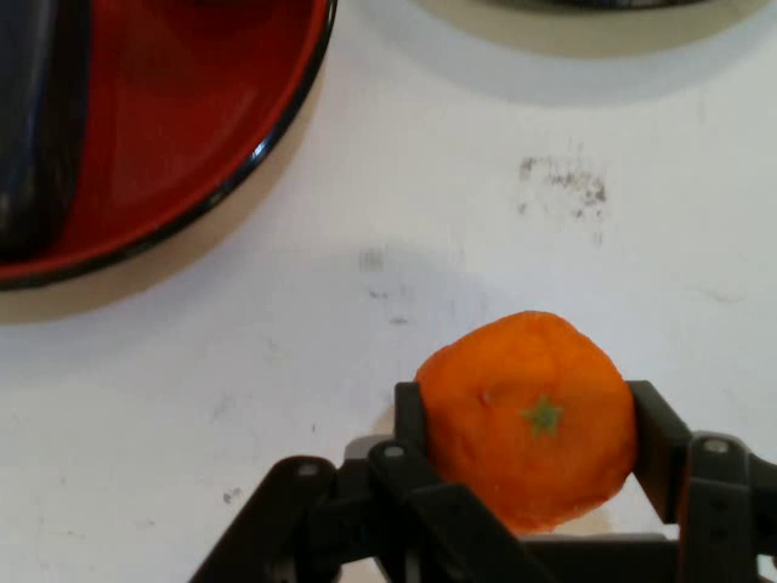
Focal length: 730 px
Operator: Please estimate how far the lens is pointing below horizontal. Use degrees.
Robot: approximately 76 deg
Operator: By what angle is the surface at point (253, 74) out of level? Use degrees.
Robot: approximately 15 deg
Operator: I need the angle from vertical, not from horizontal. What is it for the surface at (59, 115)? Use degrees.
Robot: approximately 5 deg
